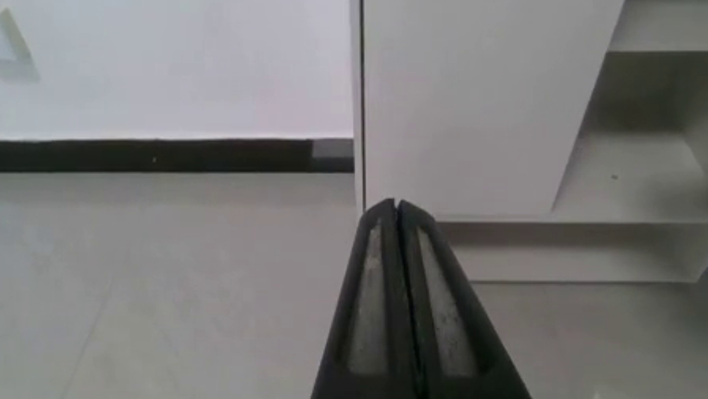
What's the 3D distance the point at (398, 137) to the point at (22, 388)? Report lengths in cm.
51.8 cm
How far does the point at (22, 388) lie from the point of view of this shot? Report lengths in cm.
57.8 cm
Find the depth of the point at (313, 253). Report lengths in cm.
71.6 cm
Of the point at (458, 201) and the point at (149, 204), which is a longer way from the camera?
the point at (149, 204)
